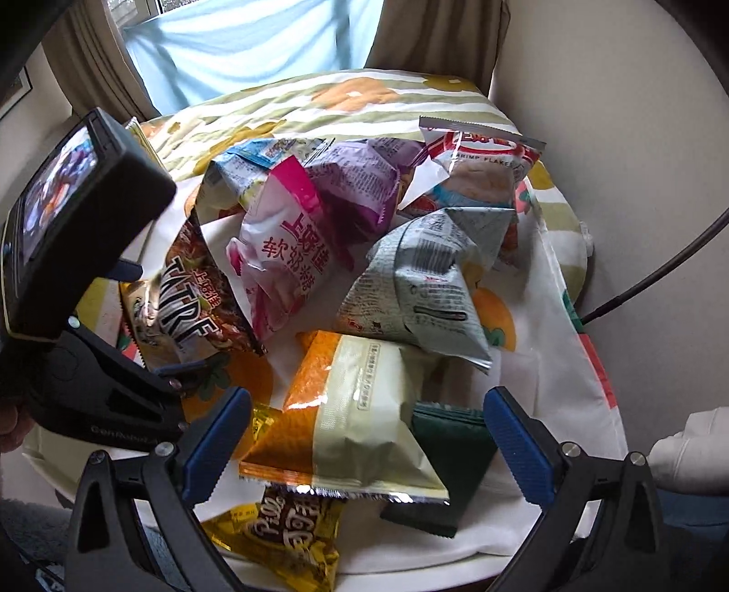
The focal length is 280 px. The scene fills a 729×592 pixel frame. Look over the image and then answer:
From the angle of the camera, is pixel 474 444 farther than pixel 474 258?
No

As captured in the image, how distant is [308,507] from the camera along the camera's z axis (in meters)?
0.113

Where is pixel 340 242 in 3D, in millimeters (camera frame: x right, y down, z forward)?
(-17, -50, 204)

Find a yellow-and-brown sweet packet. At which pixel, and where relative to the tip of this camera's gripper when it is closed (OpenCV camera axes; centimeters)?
(283, 541), offset (-4.1, 7.9, -3.0)

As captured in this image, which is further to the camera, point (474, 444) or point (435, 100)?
point (435, 100)

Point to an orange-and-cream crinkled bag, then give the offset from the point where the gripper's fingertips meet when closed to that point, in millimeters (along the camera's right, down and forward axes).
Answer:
(356, 420), offset (-4, 12, -13)

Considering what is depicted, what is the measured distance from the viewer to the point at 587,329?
0.585 meters

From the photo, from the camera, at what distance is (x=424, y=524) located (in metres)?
0.128

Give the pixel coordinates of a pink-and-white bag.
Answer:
[286, 255]

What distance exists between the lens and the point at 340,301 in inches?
8.28

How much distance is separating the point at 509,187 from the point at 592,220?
62.3 centimetres

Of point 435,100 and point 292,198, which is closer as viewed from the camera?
point 292,198

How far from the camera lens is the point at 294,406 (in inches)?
4.87

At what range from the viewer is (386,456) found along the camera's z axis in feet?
0.365

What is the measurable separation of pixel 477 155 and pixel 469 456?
7.89 inches

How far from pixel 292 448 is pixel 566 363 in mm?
165

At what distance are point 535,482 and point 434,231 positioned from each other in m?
0.126

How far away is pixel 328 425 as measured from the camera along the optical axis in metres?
0.115

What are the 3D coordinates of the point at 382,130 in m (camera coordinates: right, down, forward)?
(0.049, -0.465, 0.610)

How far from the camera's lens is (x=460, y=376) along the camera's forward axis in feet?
0.513
